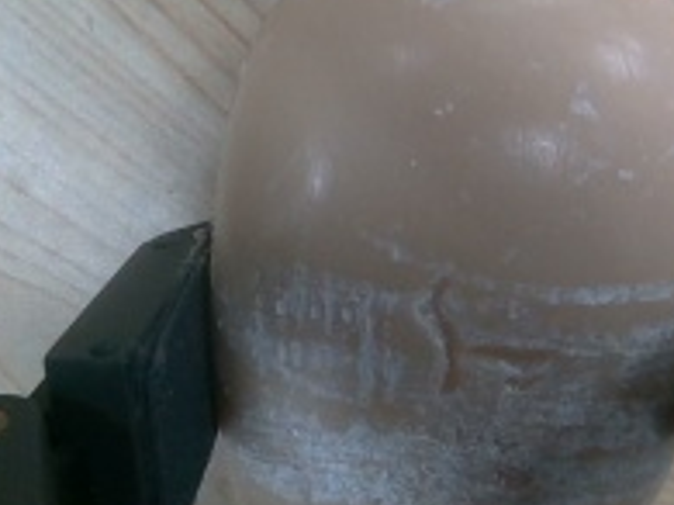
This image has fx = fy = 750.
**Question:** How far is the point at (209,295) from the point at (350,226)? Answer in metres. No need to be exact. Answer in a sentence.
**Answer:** The direct distance between the point at (209,295) and the point at (350,226) works out to 0.02 m.

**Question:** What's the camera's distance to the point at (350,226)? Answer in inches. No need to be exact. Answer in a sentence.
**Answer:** In camera coordinates, the point at (350,226) has a depth of 3 in.

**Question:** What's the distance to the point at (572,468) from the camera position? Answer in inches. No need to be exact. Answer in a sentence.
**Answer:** From the viewpoint of this photo, the point at (572,468) is 3 in away.

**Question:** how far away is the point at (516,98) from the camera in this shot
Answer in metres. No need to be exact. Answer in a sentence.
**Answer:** The point at (516,98) is at a depth of 0.06 m.

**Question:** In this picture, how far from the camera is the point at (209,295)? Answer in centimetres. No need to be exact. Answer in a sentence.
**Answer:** The point at (209,295) is at a depth of 8 cm.

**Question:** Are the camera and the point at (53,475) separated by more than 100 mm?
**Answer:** No

